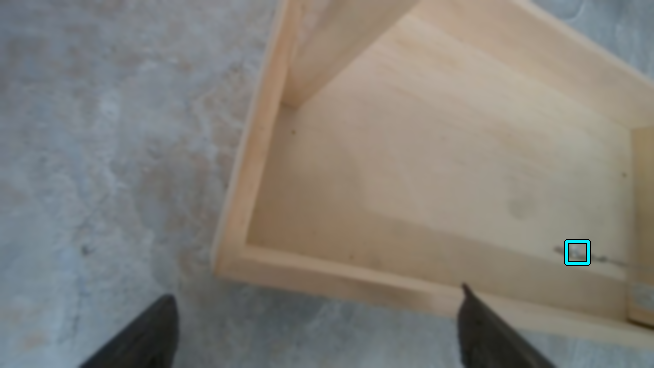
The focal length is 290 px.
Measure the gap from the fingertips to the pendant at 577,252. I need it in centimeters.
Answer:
20.2 cm
